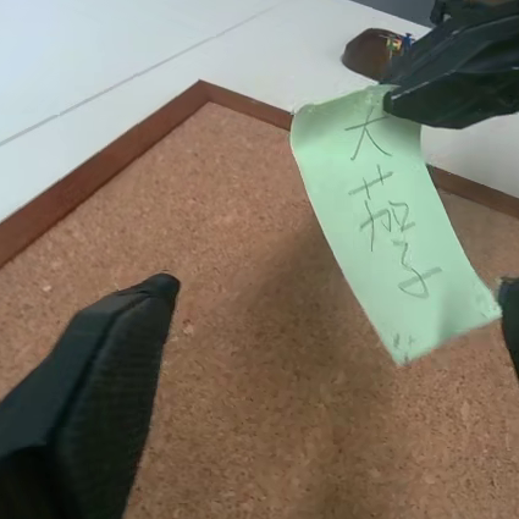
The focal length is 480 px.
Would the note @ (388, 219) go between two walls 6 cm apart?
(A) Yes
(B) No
A
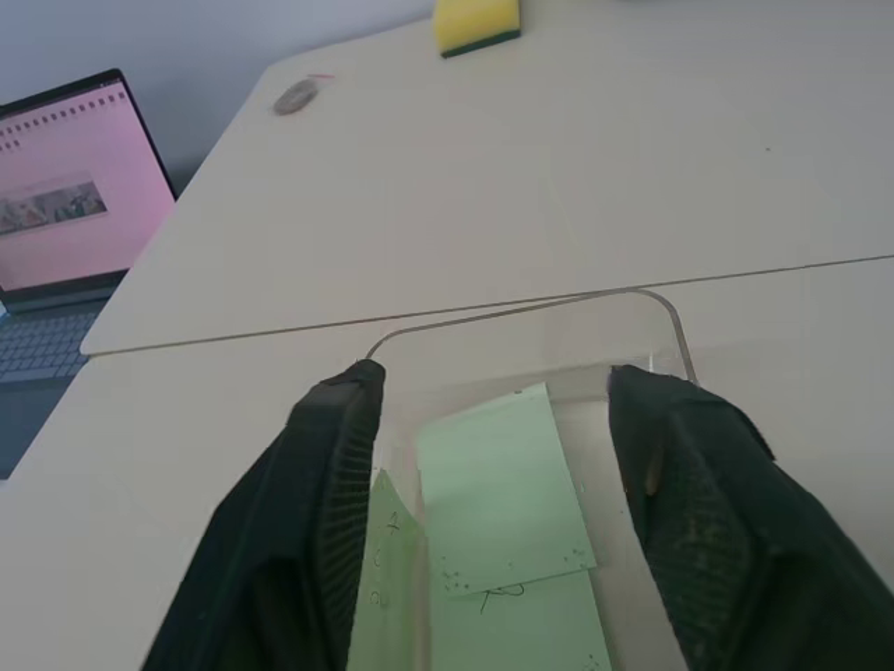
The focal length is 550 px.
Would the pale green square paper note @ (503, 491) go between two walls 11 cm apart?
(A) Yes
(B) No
A
